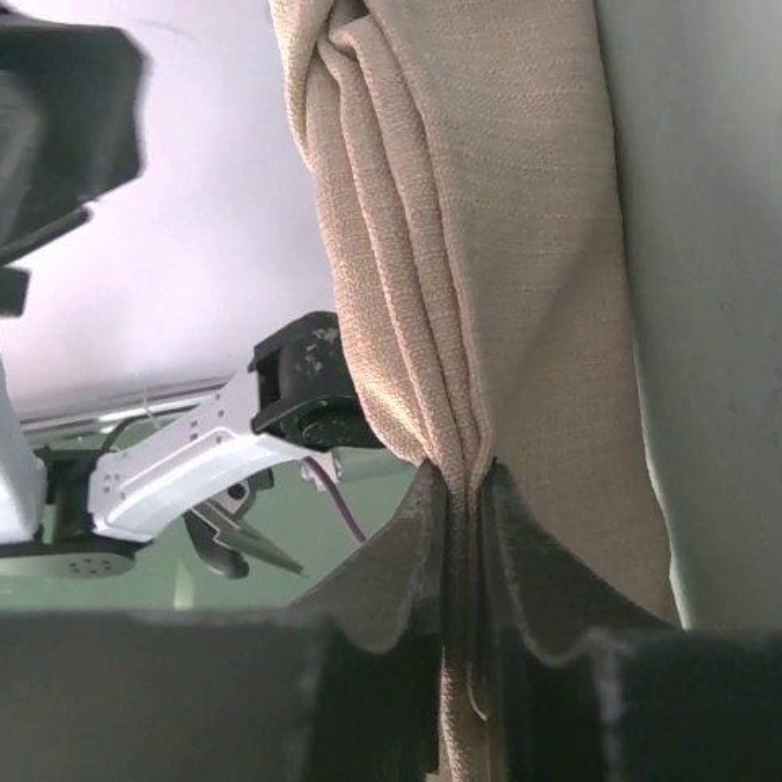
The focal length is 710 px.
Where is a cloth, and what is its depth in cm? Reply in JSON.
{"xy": [445, 90], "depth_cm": 13.6}
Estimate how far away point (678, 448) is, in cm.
17.4
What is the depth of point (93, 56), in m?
0.22
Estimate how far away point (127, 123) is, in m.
0.24
